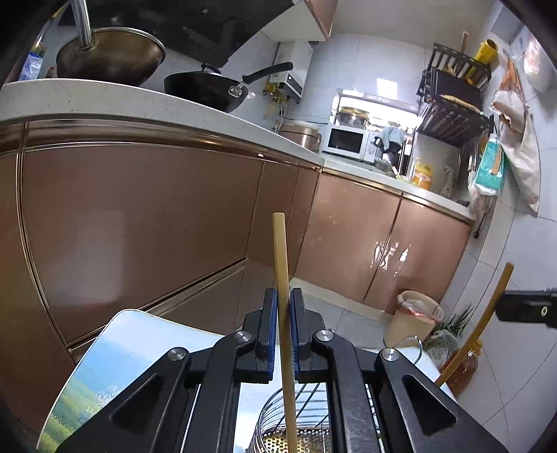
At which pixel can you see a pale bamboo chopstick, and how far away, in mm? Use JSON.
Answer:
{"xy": [280, 250], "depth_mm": 133}

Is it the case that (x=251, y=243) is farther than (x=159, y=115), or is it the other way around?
(x=251, y=243)

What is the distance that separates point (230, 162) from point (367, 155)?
1.281 meters

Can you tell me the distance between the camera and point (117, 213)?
0.822 feet

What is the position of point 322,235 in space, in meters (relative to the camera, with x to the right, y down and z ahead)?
(0.222, -0.014, 1.180)

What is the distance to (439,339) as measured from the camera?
747mm

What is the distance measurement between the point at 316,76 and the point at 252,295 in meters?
1.736

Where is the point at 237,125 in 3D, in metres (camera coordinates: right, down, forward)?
(-0.096, -0.239, 0.403)

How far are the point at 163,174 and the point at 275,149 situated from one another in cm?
37.4

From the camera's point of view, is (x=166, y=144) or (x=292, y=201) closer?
(x=166, y=144)

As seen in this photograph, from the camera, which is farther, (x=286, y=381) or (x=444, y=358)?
(x=444, y=358)

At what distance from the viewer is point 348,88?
4.509 feet

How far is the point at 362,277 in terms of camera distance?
1.131 metres

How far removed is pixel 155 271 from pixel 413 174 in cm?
160.4

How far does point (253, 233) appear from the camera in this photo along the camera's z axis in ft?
2.194

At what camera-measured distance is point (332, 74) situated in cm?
136.9

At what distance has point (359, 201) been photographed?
1051mm

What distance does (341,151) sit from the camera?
1.497 meters

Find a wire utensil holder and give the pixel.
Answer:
[279, 404]
